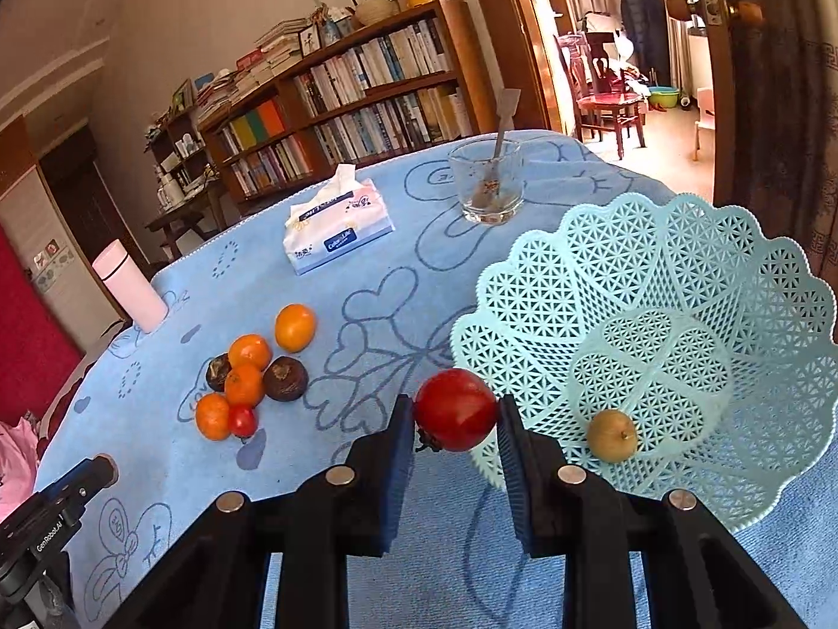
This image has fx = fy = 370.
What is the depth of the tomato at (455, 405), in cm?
12.3
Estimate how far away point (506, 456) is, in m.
0.098
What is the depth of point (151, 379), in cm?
34.6
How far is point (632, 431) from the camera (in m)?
0.158
